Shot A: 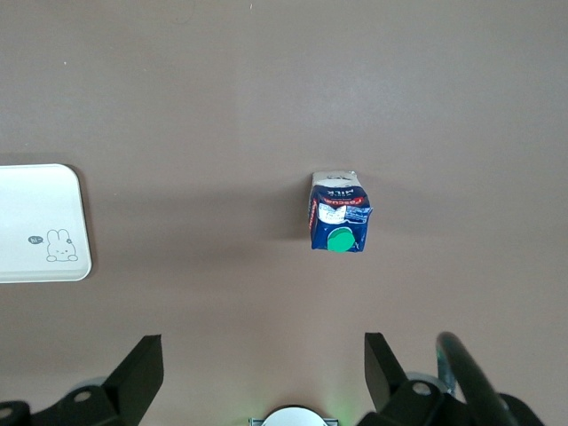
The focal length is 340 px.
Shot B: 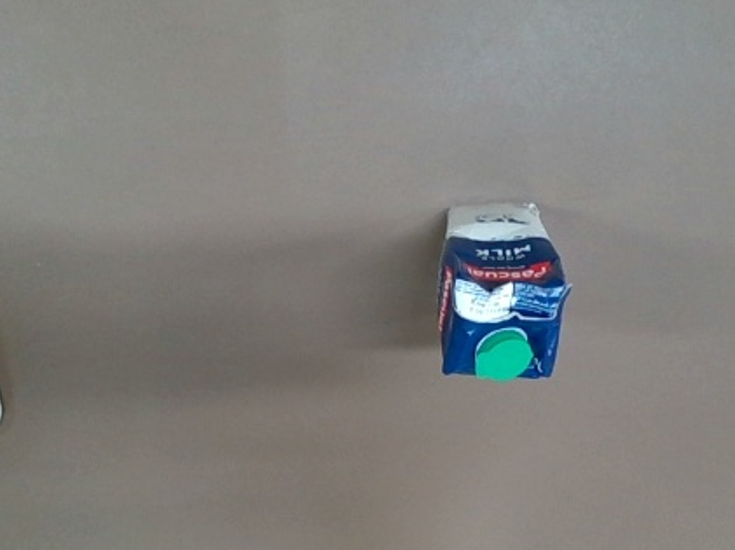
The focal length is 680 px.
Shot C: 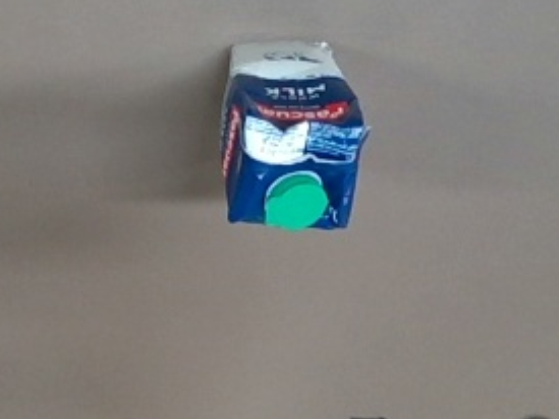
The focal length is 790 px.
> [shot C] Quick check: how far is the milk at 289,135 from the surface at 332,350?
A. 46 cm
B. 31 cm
B.
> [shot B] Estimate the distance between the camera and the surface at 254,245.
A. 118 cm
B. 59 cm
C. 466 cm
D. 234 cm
B.
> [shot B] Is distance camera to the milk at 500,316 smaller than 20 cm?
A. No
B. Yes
A.
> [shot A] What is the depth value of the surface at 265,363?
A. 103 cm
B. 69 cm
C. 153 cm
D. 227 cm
B.
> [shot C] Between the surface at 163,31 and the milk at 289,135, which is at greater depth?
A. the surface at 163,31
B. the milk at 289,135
A.
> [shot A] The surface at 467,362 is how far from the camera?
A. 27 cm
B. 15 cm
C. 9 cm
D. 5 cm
B.
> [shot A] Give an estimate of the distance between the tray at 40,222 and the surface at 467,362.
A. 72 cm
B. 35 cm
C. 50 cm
A.
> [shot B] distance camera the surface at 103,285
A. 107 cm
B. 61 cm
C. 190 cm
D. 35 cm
B.
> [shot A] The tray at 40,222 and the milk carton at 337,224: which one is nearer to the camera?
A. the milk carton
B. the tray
A.
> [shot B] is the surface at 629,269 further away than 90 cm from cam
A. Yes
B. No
B.
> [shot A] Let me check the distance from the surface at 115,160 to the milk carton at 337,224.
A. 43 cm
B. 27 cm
A.
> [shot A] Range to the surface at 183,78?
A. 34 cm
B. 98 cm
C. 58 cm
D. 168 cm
C.
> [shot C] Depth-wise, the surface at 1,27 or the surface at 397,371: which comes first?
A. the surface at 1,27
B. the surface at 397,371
A.
